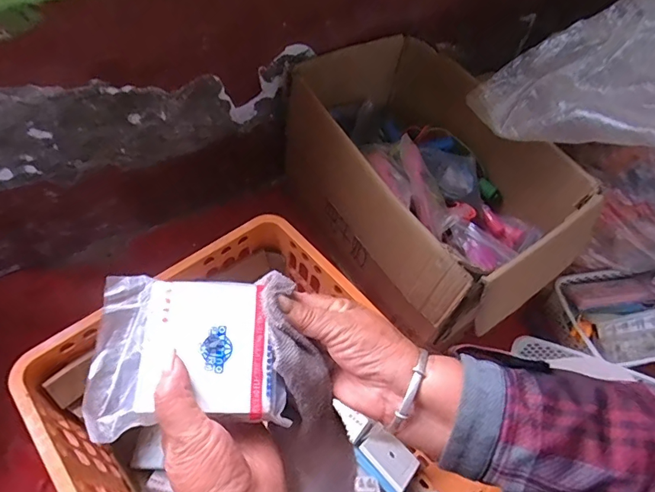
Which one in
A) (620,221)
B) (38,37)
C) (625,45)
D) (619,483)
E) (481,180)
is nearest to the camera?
(619,483)

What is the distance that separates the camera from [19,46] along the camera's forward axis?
617mm

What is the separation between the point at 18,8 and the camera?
1.929 ft

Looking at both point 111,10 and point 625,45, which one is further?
point 625,45

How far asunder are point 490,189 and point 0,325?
98.4 centimetres

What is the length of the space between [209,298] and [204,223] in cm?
74.3

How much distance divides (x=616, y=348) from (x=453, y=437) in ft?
2.313

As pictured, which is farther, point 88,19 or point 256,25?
point 256,25

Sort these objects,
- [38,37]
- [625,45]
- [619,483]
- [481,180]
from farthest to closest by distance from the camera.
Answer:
[481,180]
[625,45]
[38,37]
[619,483]

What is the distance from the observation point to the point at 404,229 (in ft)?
2.318

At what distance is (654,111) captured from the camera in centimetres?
66.5

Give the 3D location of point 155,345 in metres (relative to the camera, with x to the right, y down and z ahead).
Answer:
(-0.116, 0.067, 0.306)

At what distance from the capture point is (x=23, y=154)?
73.2 cm

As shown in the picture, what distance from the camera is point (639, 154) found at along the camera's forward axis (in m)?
0.756

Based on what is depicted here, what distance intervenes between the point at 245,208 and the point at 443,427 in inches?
33.41

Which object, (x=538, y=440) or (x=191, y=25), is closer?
(x=538, y=440)

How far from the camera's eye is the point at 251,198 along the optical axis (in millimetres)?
1087

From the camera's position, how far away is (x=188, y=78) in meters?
0.797

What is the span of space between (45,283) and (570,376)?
3.097 feet

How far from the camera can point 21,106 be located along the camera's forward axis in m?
0.677

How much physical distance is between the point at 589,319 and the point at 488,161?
37.3 cm

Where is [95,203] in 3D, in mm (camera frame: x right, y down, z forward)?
(-449, -83, 880)

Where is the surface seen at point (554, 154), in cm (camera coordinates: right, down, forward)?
(40.6, -16.4, 81.5)
